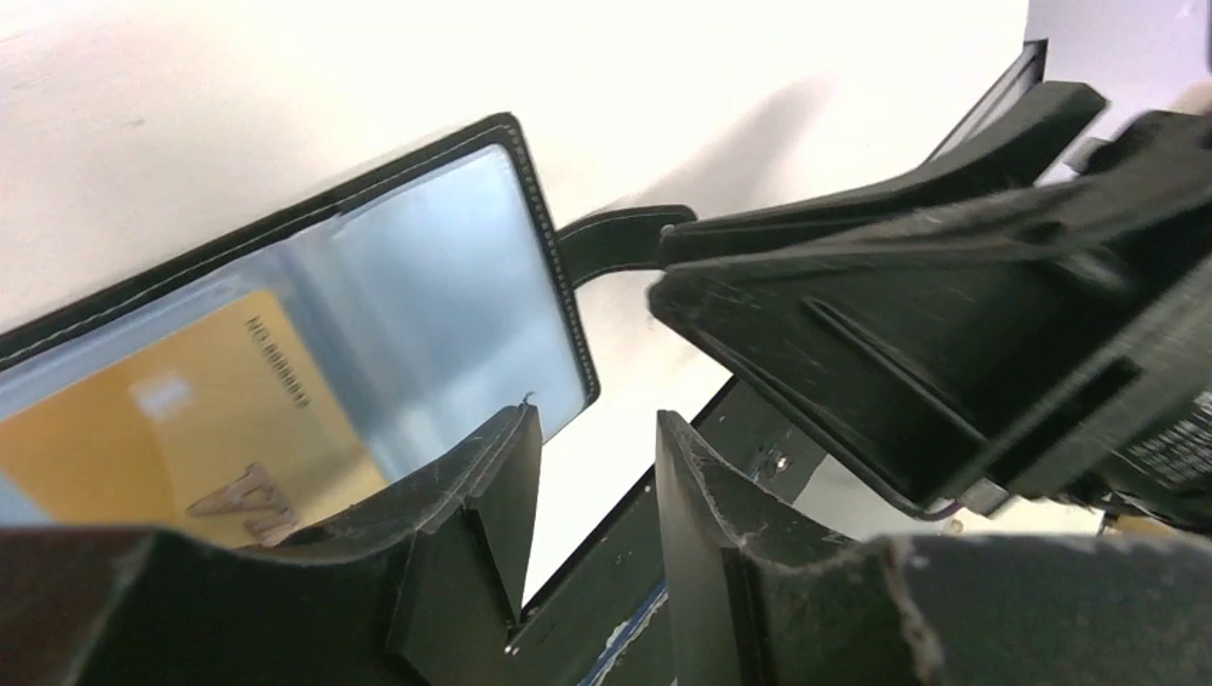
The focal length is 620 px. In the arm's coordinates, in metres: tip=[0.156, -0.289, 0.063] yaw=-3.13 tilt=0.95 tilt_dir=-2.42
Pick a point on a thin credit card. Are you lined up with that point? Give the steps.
Thin credit card: at (199, 439)
Going straight down, the gripper lands at: (475, 368)
Error right in the image: about -0.072 m
Error up in the image: about 0.004 m
Image right, in the arm's axes = (cos(yaw), sin(yaw)) = (cos(-3.13), sin(-3.13)) = (-1.000, -0.012)
Image up, in the arm's axes = (-sin(yaw), cos(yaw)) = (0.012, -1.000)
Move = error right * image right + error up * image up = -0.072 * (-1.000, -0.012) + 0.004 * (0.012, -1.000) = (0.072, -0.003) m
Goal = tip + move = (0.156, -0.289) + (0.072, -0.003) = (0.228, -0.292) m
Distance to move = sqrt(0.072^2 + (-0.003)^2) = 0.072 m
Lined up (within 0.02 m)? 0.072 >= 0.02, so no
